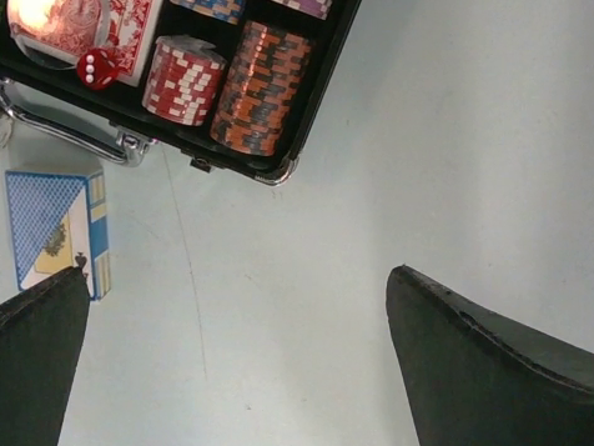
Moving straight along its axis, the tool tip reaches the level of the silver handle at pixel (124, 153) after 176 millimeters.
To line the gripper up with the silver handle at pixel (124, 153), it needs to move 74 millimeters left.
